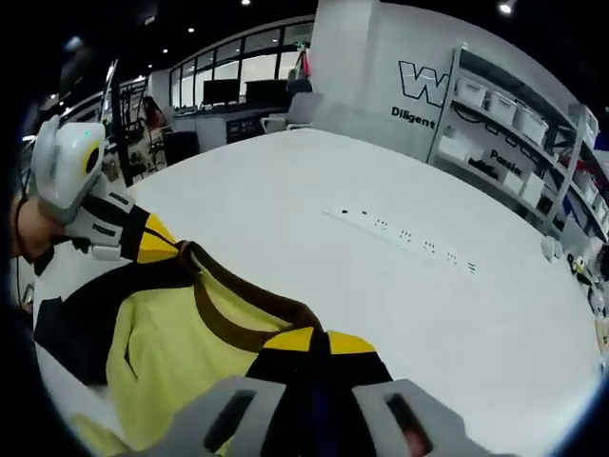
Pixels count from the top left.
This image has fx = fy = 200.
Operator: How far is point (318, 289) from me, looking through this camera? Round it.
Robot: 8 inches
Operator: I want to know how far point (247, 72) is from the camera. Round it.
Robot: 108 inches
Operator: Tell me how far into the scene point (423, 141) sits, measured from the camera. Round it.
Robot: 74 inches
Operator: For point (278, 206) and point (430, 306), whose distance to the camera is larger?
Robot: point (278, 206)
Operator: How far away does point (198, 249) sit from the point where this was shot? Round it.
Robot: 7 inches
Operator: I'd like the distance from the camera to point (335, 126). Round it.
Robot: 86 inches
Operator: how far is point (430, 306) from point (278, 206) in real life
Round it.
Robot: 10 inches
